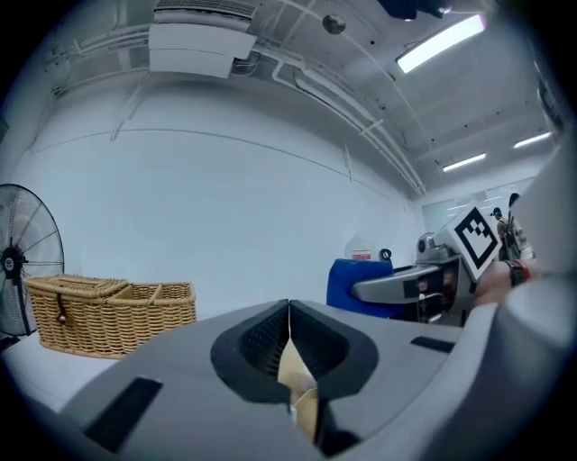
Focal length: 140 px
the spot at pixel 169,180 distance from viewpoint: 75.7 cm.
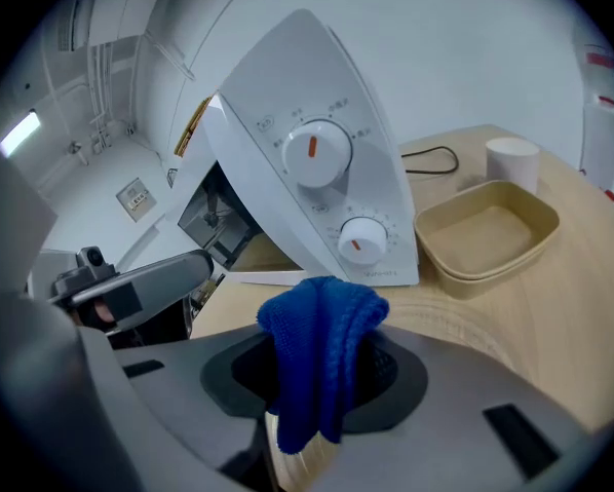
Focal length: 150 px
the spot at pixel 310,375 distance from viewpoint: 7.0 cm.
